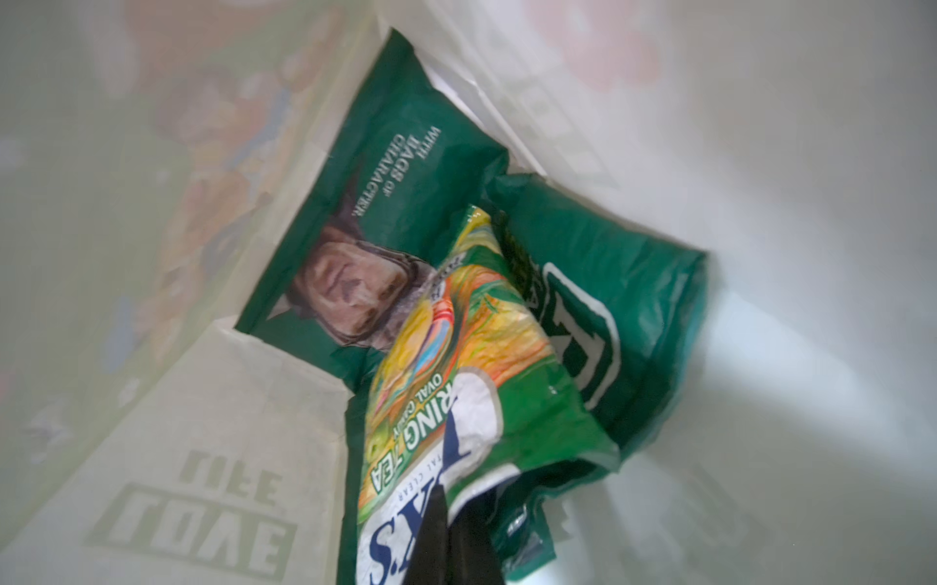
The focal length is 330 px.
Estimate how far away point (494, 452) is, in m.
0.085
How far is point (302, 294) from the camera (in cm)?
21.2
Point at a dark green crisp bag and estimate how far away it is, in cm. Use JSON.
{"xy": [411, 163], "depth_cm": 18.2}
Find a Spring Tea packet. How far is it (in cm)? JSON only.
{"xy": [476, 413], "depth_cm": 9.7}
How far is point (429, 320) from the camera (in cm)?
15.3
